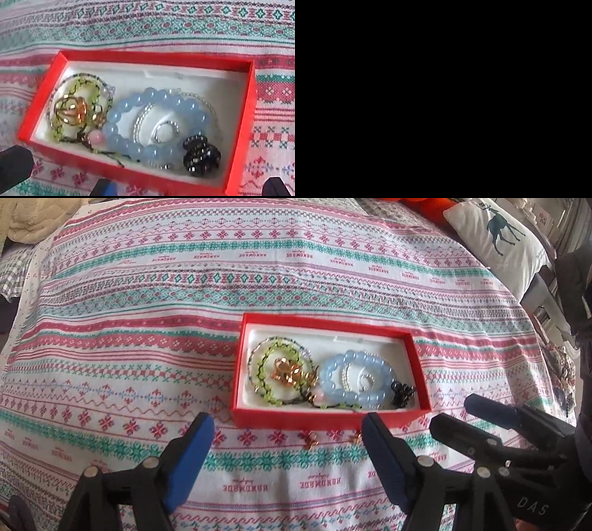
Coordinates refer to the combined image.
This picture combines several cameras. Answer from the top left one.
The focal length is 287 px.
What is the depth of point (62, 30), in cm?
31.9
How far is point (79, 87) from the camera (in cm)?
23.7
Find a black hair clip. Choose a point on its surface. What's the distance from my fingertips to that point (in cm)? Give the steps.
Where the fingertips would meet: pixel (192, 189), depth ≈ 12.9 cm
Black hair clip: pixel (200, 152), depth ≈ 17.4 cm
Ahead = object depth - fingertip depth = 17.4 - 12.9 = 4.5 cm
Right of the fingertips ≈ 0.5 cm
Down from the fingertips ≈ -1.1 cm
Straight-line distance = √(ahead² + right² + down²) = √(4.5² + 0.5² + (-1.1)²) = 4.7 cm
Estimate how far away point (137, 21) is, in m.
0.289
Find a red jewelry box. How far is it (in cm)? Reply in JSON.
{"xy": [237, 155], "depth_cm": 16.8}
